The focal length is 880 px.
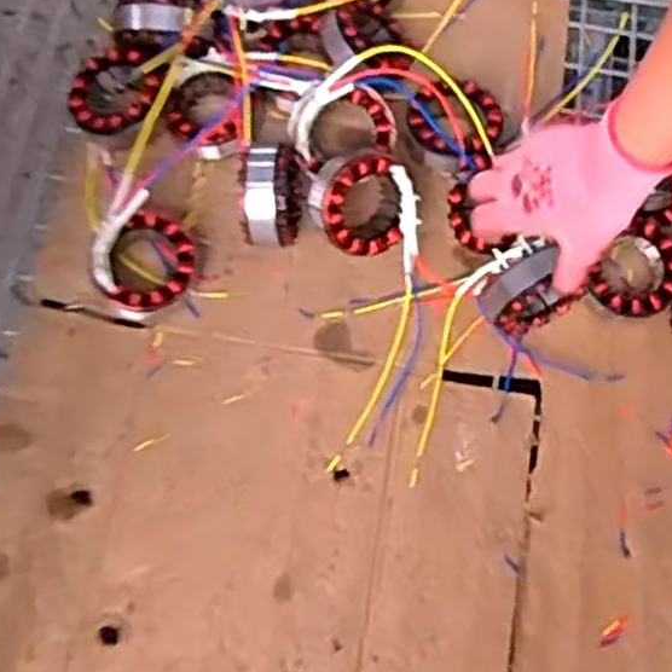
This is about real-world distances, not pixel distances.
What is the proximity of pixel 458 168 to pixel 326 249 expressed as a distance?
133 millimetres

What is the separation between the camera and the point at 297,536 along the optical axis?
702 millimetres

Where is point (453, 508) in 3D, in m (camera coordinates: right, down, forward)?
(0.094, 0.138, 0.711)

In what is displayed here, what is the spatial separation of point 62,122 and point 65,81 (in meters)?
0.036

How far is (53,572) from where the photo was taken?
2.253 feet

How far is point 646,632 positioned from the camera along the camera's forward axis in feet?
2.229

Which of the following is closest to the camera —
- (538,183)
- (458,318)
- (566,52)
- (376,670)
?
(538,183)

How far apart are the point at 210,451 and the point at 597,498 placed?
0.315 metres

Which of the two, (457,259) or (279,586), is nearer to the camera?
(279,586)

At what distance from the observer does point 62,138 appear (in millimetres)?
780

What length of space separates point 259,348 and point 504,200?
0.261m

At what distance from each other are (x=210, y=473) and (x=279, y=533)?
7.4 cm

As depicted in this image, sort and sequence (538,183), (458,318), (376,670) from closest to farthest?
(538,183), (376,670), (458,318)

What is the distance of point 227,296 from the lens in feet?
2.491

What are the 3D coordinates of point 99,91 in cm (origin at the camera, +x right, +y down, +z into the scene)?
(-20.9, -21.7, 77.8)

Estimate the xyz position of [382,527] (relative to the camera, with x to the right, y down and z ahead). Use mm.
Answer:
(37, 151, 704)

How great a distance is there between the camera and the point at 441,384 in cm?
73.5

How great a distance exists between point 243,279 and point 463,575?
0.998 feet

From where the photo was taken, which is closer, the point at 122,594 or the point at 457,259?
the point at 122,594

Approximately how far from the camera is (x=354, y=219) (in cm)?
78.0

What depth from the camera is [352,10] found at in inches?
30.48

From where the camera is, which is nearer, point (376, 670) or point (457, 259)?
point (376, 670)

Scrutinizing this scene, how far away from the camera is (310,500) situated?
27.98 inches
